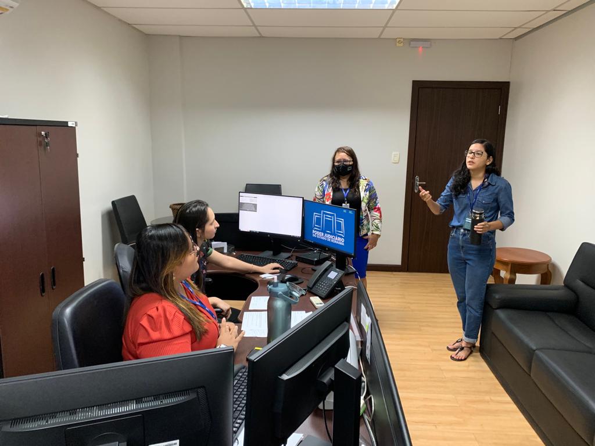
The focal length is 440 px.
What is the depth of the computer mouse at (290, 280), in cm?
245.2
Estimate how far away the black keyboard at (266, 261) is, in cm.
284.4
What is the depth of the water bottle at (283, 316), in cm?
159.5
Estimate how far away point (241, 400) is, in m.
1.35
